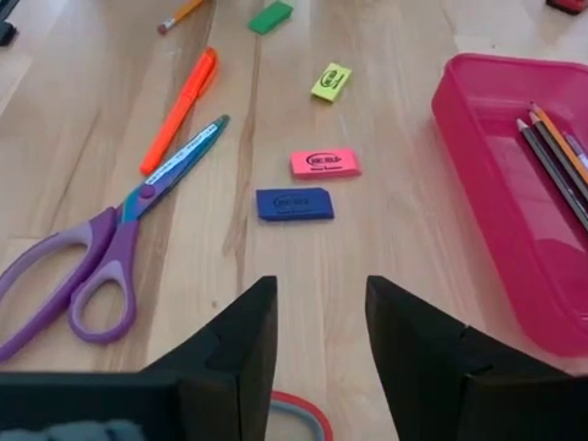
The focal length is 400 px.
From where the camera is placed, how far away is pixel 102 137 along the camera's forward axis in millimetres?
283

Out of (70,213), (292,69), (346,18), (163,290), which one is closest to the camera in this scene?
(163,290)

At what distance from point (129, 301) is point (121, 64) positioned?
0.219 meters

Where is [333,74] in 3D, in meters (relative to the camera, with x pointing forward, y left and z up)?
(0.336, -0.033, 0.123)

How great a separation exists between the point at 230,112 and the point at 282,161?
2.46 inches

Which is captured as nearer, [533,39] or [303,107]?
[303,107]

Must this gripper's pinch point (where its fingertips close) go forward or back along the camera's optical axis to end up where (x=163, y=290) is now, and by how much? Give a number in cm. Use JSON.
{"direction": "forward", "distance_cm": 11.4}

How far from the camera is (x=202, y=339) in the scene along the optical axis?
68 mm

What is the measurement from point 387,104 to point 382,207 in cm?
10.6

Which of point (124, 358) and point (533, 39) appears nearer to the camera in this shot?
point (124, 358)

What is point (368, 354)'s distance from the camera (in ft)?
0.704

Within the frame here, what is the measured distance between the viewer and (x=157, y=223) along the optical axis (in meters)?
0.248

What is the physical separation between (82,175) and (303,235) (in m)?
0.154

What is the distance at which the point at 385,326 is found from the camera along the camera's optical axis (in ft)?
0.294

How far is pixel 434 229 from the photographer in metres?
0.264

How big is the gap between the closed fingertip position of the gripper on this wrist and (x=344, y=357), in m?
0.118

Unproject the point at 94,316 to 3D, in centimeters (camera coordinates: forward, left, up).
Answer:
(21.2, 10.8, -5.2)

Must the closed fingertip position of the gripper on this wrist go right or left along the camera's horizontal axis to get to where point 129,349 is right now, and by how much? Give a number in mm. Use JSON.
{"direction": "left", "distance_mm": 94}

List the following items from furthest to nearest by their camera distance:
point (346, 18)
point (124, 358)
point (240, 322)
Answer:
point (346, 18) → point (124, 358) → point (240, 322)

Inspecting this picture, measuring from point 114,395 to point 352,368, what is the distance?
0.192 metres

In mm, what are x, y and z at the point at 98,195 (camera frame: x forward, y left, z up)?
(255, 128, 16)

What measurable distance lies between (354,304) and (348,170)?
0.097 meters

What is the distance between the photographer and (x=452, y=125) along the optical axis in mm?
283

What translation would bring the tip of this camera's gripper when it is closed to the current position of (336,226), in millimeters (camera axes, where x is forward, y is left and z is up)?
(149, -20, 16)

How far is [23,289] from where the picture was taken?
0.216 m

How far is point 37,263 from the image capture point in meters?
0.226

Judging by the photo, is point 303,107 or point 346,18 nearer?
point 303,107
